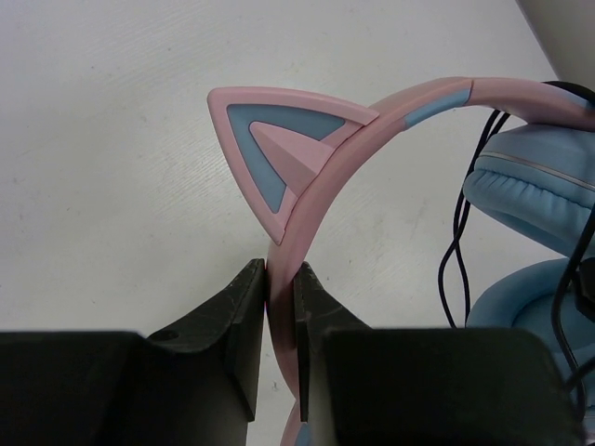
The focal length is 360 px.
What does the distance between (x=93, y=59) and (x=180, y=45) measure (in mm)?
84

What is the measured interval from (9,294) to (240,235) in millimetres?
214

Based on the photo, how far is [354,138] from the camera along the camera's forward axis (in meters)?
0.12

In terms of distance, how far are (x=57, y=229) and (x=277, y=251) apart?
0.30m

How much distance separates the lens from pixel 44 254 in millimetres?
332

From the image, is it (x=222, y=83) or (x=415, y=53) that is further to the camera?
(x=415, y=53)

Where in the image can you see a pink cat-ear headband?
[307, 171]

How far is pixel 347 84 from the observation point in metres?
0.42

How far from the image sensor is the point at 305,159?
0.12 m

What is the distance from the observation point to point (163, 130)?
0.36 m

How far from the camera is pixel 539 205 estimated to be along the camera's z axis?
129 mm

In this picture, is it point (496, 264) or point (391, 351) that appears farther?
point (496, 264)

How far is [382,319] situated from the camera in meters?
0.42

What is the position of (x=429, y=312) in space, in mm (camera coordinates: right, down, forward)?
(157, 103, 441)

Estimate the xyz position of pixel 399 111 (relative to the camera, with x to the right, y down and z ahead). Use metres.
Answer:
(0.031, -0.037, 0.114)

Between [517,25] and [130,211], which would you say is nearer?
[130,211]

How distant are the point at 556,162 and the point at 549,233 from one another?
26mm

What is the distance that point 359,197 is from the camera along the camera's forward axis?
42.0 centimetres
